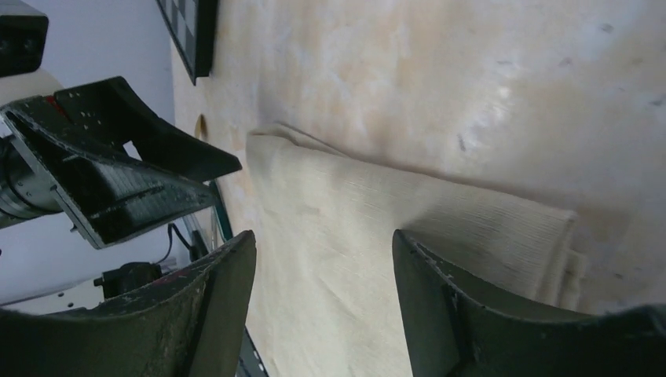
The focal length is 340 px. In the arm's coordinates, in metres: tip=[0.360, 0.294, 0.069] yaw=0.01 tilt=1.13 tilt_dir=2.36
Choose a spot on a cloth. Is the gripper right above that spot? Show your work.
Cloth: at (324, 322)
Spot straight below the gripper: (390, 224)
Offset right in the image: about -0.076 m
Offset up in the image: about -0.095 m
Image right, in the arm's axes = (cos(yaw), sin(yaw)) = (cos(0.01), sin(0.01)) = (1.000, 0.010)
Image up, in the arm's axes = (-sin(yaw), cos(yaw)) = (-0.010, 1.000)
Move = offset right * image right + offset up * image up = -0.076 * (1.000, 0.010) + (-0.095) * (-0.010, 1.000) = (-0.075, -0.096) m
Goal = tip + move = (0.360, 0.294) + (-0.075, -0.096) = (0.285, 0.198) m
Distance to move = sqrt((-0.075)^2 + (-0.096)^2) = 0.122 m
Lined up (within 0.02 m)? 0.122 >= 0.02, so no
